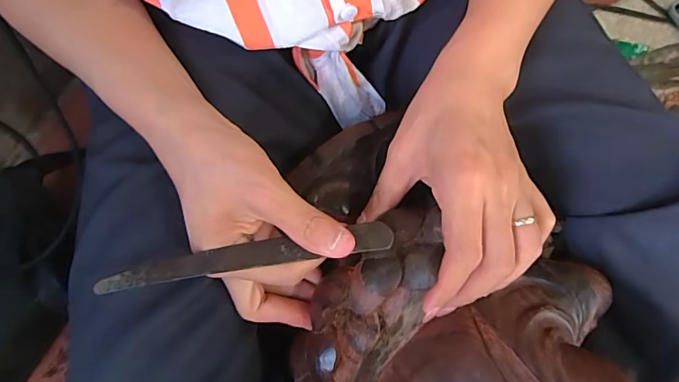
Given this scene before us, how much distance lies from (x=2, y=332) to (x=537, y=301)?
0.477 metres

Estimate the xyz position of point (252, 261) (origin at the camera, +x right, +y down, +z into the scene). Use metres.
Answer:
(-0.045, 0.037, 0.232)

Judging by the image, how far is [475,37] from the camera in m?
0.266

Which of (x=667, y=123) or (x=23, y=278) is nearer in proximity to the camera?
(x=667, y=123)

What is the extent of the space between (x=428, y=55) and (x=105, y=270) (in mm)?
280

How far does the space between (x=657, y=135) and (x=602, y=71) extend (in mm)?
56

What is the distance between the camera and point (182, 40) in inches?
11.64

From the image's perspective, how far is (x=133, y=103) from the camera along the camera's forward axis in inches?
9.68

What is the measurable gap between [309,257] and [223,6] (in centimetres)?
16.4

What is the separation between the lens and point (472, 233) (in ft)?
0.755

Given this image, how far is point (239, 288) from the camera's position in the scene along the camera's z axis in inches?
10.45

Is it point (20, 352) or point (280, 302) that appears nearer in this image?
point (280, 302)

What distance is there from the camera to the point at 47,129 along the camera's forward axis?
55.7 centimetres

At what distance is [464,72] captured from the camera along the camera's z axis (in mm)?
254

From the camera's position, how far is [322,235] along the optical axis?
0.765 ft

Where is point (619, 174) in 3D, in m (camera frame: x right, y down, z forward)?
(0.182, -0.011, 0.289)

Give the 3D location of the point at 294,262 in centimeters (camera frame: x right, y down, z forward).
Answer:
(-2.4, 3.8, 23.6)

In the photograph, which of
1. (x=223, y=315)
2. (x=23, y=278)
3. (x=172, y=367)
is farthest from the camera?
(x=23, y=278)

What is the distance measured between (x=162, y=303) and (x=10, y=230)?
0.287 metres

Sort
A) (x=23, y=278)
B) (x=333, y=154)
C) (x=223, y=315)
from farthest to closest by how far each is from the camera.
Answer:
(x=23, y=278)
(x=333, y=154)
(x=223, y=315)

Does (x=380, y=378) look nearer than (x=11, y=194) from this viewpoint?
Yes

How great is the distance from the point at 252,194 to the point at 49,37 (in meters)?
0.171

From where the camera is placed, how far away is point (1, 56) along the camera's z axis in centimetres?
48.1
